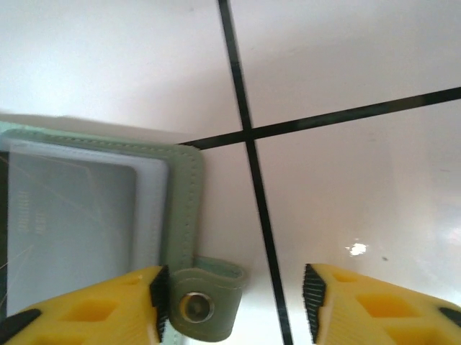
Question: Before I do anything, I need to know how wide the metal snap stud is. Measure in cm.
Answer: Close to 1.1cm.

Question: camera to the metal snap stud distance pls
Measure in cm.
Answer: It's about 9.7cm away.

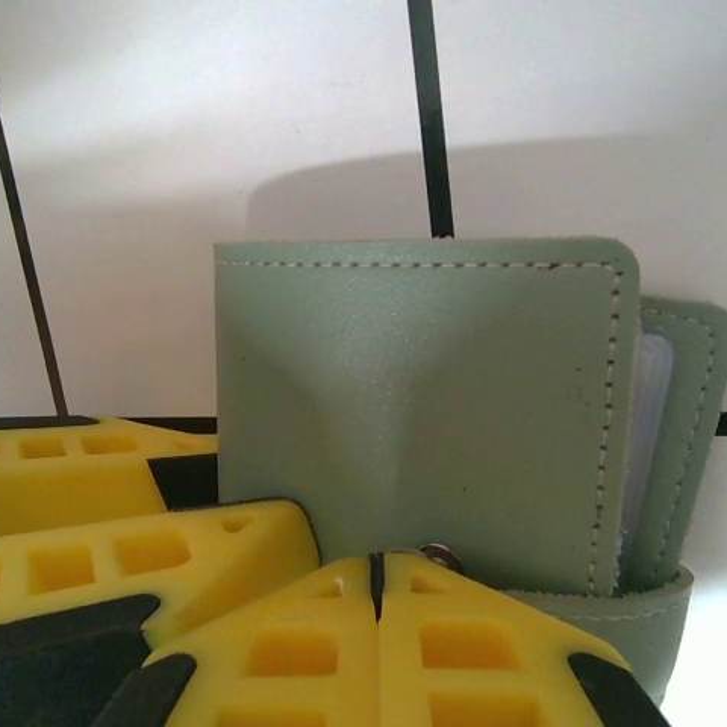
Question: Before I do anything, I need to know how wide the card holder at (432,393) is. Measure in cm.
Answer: Close to 4.6cm.

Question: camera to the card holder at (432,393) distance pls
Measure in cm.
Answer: It's about 8.9cm away.

